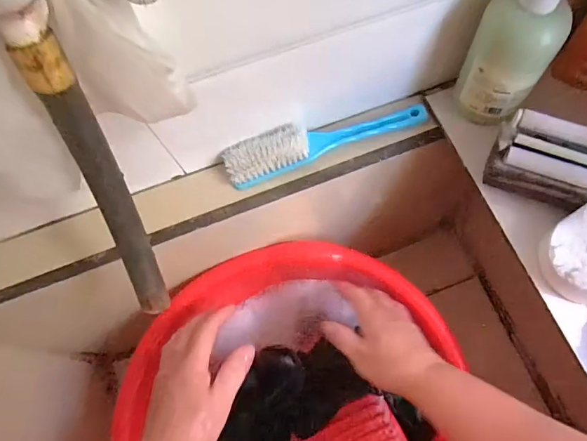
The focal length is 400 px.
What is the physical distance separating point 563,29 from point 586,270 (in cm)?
20.2

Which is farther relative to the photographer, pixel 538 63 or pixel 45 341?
pixel 45 341

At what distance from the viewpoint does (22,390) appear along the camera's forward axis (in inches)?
18.37

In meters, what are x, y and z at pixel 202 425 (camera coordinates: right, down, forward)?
(-0.077, 0.176, 0.354)

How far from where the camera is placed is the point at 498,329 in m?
0.589

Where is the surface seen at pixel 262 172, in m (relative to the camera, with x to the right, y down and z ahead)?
(-0.031, -0.050, 0.426)

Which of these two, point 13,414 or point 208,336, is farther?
point 13,414

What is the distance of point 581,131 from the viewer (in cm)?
33.6

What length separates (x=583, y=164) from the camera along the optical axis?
0.334 m

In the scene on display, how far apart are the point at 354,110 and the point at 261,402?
1.149 feet

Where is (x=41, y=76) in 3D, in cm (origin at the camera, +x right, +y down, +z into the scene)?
(-12.6, -7.3, 21.6)

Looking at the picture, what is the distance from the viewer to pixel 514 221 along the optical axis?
38.3cm

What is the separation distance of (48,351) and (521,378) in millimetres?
624

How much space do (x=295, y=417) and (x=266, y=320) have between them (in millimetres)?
137

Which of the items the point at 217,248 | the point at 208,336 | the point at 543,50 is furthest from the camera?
the point at 217,248

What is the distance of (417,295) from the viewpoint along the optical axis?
0.465 metres

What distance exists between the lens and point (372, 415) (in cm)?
43.7

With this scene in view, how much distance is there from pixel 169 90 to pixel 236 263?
26.8 cm

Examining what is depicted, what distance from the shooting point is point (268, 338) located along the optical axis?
0.545 metres

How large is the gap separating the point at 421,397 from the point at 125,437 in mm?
317

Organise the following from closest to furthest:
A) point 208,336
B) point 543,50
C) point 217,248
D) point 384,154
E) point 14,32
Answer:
point 14,32 → point 543,50 → point 208,336 → point 384,154 → point 217,248

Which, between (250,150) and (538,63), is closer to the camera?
(538,63)

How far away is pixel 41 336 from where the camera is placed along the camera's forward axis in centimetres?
48.3
